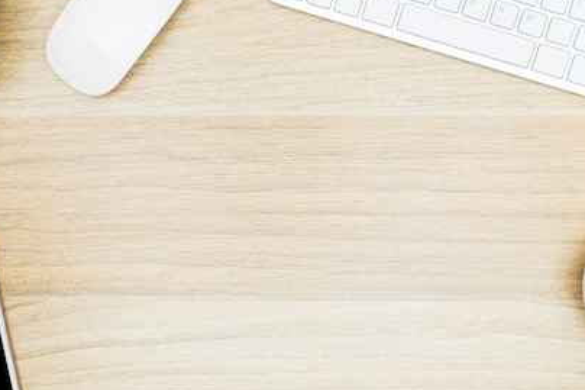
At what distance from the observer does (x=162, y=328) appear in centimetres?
67

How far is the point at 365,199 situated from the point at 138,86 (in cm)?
22

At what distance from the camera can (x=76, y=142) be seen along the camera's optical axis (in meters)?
0.67

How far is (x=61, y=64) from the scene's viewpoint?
64 centimetres

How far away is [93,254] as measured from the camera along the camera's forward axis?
2.19 ft

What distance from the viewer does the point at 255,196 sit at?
0.66 m

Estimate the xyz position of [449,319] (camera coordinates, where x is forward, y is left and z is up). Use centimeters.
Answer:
(66, -14, -11)

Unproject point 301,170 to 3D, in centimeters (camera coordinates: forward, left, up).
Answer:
(67, -1, 2)

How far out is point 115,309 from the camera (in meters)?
0.67

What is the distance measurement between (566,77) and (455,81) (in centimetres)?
9

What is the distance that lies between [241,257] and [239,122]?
116 millimetres

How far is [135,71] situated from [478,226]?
32 cm

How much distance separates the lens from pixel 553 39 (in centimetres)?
65

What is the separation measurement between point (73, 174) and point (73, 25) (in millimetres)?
125

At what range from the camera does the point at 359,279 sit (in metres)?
0.66

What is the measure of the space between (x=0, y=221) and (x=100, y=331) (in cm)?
13

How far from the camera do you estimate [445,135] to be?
0.66m

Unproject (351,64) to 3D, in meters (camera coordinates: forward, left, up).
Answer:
(0.67, -0.05, 0.11)
